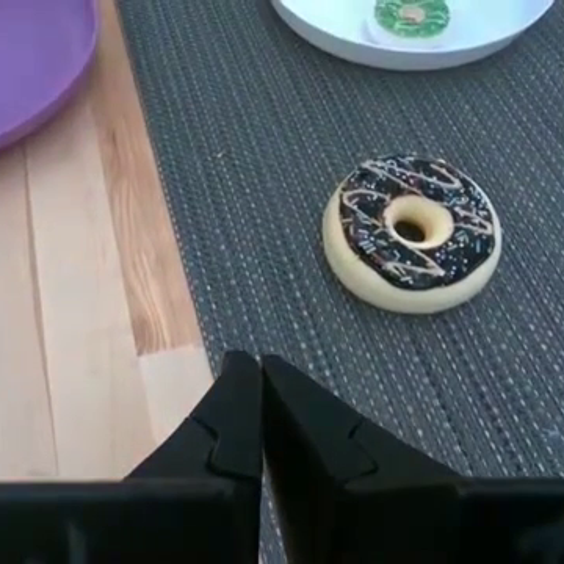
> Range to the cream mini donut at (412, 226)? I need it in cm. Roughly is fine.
approximately 25 cm
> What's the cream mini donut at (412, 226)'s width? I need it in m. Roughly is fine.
approximately 0.08 m
